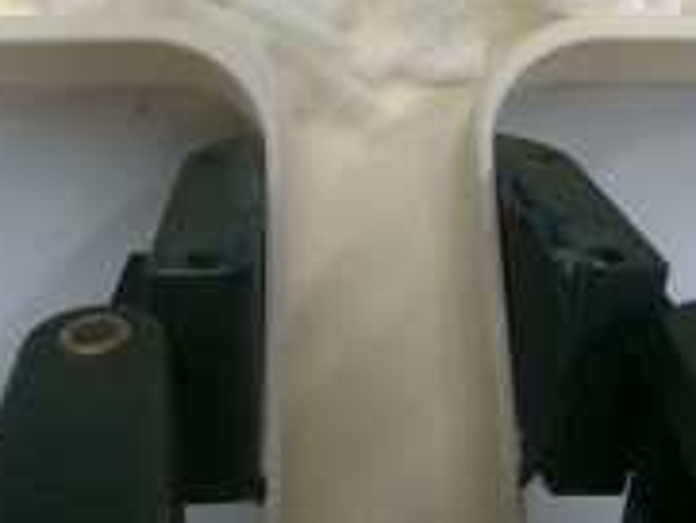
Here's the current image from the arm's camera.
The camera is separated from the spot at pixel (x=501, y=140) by 0.099 meters.
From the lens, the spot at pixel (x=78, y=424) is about 0.061 meters away.
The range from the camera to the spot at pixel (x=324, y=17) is 0.101 meters.
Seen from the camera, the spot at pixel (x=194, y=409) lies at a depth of 0.077 meters.
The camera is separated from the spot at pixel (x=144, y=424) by 0.061 meters.
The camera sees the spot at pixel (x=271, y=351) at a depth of 0.088 meters.
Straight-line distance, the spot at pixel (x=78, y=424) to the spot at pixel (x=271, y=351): 0.029 meters.
